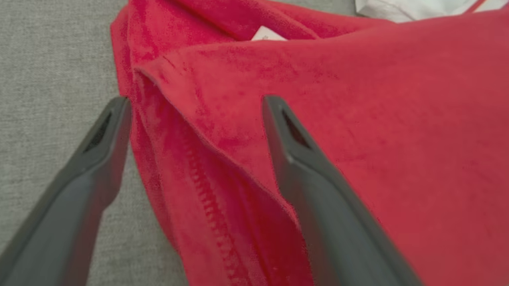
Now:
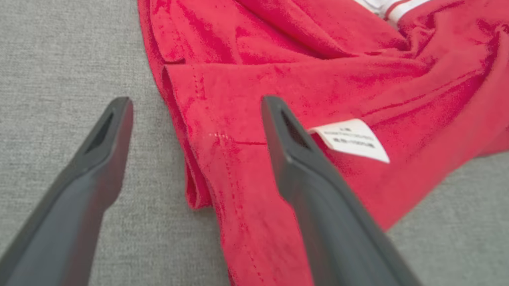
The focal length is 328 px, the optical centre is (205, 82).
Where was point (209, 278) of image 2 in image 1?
out of view
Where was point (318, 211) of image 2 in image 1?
on the gripper
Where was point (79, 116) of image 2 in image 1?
hidden
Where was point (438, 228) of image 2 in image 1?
out of view
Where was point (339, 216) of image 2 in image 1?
on the gripper
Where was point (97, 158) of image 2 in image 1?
on the gripper
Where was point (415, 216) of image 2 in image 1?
out of view
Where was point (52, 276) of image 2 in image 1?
on the gripper
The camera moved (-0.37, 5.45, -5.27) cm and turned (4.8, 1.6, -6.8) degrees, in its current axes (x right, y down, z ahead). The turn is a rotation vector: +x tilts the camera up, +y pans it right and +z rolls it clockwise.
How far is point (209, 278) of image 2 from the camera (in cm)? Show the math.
In image 1: out of view, so can't triangulate
Depth by eye ~ 12.9 cm
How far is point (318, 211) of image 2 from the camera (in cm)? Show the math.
In image 1: it moves with the camera, so can't triangulate
Depth by eye ~ 6.8 cm
